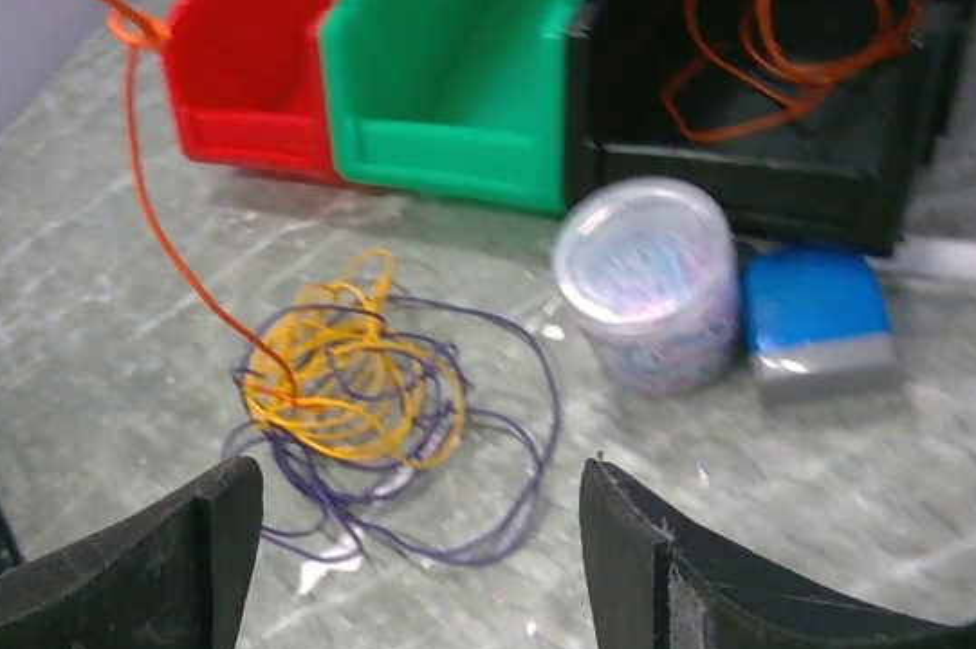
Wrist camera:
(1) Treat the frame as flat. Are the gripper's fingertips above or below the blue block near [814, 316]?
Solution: The gripper's fingertips appear below the blue block near [814, 316] in the frame.
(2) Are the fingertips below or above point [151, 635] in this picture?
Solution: The fingertips appear above point [151, 635] in the picture.
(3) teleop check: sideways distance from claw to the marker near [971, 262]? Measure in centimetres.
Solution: About 17.8 cm right, I think.
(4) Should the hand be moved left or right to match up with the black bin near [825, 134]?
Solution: Right, judging by the image.
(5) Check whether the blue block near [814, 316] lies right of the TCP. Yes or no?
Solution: yes
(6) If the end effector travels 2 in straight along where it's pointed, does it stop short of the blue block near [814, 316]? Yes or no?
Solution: yes
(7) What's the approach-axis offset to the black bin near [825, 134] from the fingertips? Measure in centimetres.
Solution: 18.9 cm or so.
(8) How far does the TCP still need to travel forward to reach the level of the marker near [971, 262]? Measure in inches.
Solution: About 4.5 in, forward only.
